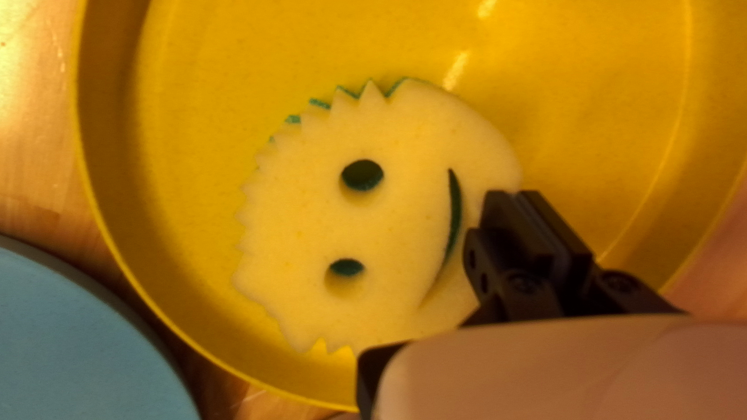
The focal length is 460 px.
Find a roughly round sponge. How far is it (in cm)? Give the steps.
Position in the image: (382, 165)
Opposite edges: (325, 341), (418, 80)
Span in pixels = √((418 − 325)² + (341 − 80)²) = 277 px
Physical span ≈ 9.8 cm
Distance from the camera = focal length × physical span ÷ span in pixels = 460 × 9.8 ÷ 277 = 16.3 cm
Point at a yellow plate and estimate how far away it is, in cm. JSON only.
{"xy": [603, 79], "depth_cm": 18.3}
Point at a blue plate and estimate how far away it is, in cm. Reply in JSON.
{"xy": [47, 390], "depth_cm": 22.4}
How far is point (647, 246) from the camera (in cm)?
20.3
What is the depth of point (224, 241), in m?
0.199
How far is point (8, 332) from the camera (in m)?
0.210
